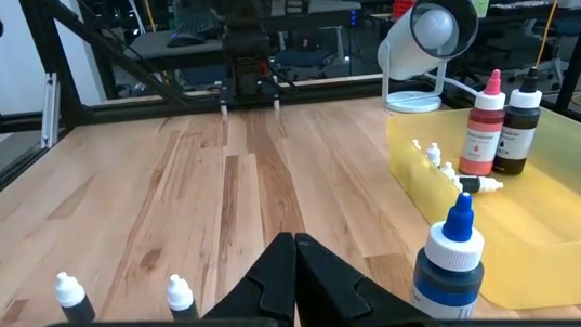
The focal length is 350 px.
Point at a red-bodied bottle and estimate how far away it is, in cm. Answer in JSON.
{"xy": [487, 114], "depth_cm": 38.2}
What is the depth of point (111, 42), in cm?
66.9
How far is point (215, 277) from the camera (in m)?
0.324
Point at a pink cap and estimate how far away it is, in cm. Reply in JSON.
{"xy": [491, 91], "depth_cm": 37.8}
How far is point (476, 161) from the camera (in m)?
0.408
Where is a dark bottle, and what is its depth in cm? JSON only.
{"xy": [523, 113], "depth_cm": 38.0}
